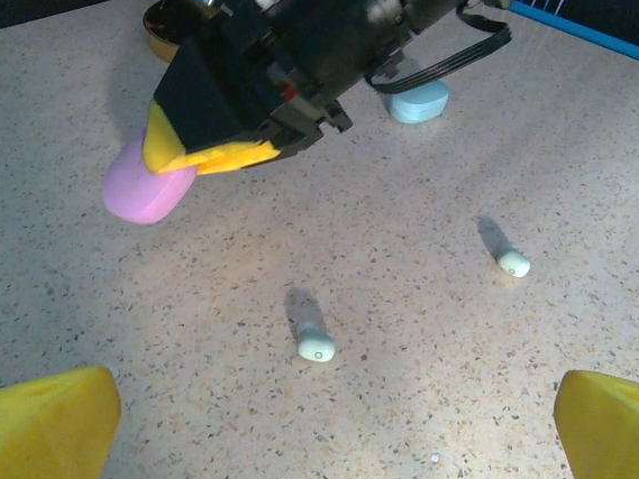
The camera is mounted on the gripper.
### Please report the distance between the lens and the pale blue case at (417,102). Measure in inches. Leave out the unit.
15.1

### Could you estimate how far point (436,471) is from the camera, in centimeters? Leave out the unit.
21.4

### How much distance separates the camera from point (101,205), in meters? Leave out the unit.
0.313

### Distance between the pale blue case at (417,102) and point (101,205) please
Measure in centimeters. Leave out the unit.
26.9

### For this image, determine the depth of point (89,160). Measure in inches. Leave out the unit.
13.4

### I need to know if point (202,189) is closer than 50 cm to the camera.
Yes.

